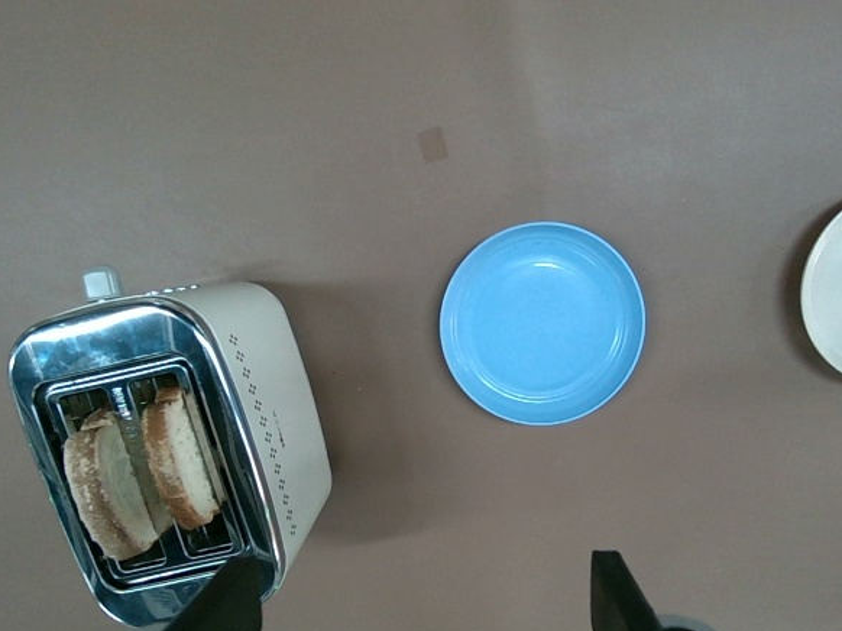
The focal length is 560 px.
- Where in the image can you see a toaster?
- <277, 391>
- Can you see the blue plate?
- yes
